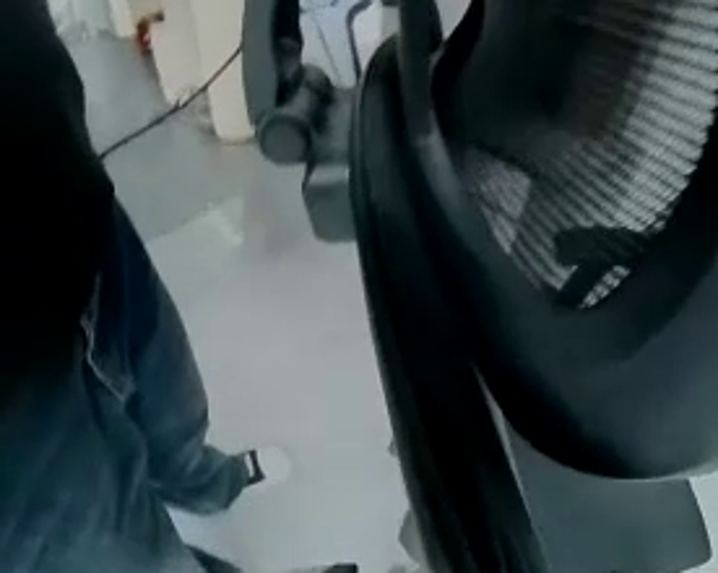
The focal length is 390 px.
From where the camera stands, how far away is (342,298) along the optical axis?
142.1 centimetres

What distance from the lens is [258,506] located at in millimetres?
1026

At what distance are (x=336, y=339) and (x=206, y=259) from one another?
63.7 centimetres

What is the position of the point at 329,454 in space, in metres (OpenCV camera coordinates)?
(-0.104, 0.474, 1.093)

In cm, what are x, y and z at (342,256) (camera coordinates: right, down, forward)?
(-6.3, -11.1, 154.1)

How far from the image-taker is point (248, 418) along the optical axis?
1.193 meters

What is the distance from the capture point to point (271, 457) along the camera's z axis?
110.2 cm

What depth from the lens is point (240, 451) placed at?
3.704 ft

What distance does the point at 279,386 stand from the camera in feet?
4.079

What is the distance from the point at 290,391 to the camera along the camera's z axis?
1.229 metres

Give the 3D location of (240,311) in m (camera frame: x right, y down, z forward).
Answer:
(-0.412, 0.077, 1.427)

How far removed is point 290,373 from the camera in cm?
126.7

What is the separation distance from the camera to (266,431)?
3.805 ft
